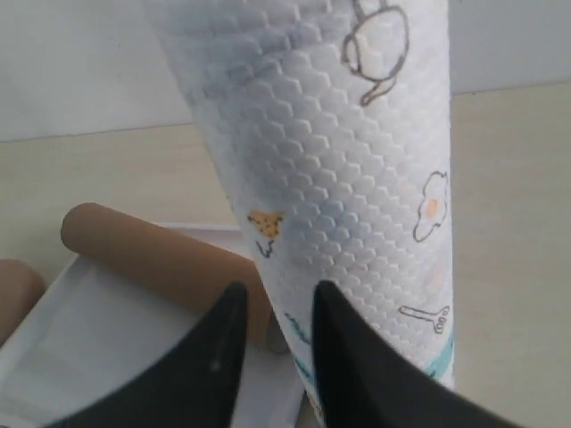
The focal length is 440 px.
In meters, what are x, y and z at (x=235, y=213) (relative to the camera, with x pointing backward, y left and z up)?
(-0.154, 0.017, -0.006)

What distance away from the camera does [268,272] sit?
16.3 centimetres

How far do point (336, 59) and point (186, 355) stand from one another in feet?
0.233

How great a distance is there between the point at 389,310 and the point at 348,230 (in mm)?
37

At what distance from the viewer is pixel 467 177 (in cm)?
39.4

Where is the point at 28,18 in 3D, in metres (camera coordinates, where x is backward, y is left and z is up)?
(-0.569, 0.328, 0.228)

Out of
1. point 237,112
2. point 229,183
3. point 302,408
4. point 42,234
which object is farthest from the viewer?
point 42,234

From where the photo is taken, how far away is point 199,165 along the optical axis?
1.771 feet

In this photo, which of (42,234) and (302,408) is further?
(42,234)

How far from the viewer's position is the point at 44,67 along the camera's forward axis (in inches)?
24.54

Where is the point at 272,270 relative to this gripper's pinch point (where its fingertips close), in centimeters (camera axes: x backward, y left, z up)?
(-3.9, 0.4, 0.5)

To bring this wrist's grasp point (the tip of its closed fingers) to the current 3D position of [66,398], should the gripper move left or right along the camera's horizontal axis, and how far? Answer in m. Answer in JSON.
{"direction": "left", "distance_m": 0.031}

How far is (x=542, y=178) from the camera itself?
36.9cm

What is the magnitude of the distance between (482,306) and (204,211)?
27.8 centimetres

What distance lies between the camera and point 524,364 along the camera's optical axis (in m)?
0.260

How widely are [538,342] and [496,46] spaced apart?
1.007ft

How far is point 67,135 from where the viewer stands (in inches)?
28.30

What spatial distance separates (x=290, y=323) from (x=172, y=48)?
4.59 inches

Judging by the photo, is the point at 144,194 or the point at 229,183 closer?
the point at 229,183

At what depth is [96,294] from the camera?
1.319ft

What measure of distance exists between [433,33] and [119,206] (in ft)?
1.531

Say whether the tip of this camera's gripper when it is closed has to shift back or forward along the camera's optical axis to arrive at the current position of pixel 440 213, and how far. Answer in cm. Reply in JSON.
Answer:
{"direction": "forward", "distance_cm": 2.8}

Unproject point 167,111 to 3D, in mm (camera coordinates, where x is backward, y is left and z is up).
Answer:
(-622, 164, 120)

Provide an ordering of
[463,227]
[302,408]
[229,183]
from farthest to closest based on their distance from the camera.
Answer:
[463,227] > [302,408] > [229,183]

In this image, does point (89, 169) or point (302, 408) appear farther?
point (89, 169)

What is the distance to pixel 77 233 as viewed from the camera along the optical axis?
1.316 feet

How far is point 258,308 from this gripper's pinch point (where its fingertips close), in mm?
168
